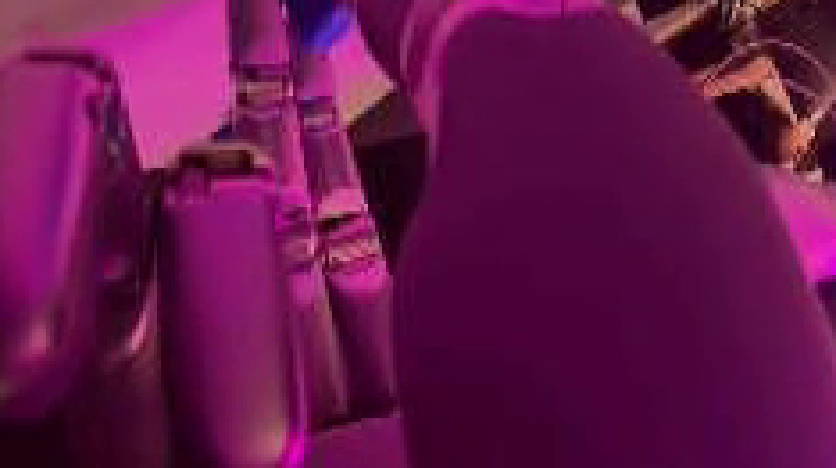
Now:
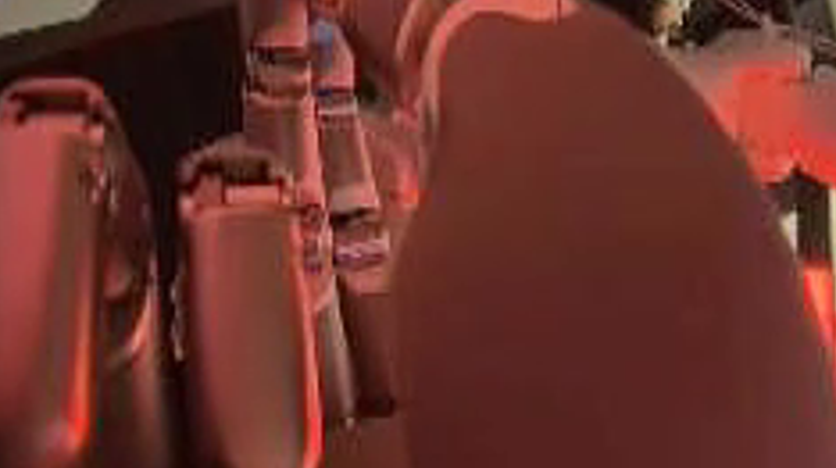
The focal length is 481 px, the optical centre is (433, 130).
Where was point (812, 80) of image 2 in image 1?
out of view
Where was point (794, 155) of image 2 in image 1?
out of view
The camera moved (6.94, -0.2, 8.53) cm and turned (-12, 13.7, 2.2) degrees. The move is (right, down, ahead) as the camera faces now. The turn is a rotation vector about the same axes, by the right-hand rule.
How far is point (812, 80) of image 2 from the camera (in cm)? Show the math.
Same point in image 1: out of view, so can't triangulate
Estimated depth ~ 37.8 cm
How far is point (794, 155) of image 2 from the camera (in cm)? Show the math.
Same point in image 1: out of view, so can't triangulate
Estimated depth ~ 39.2 cm
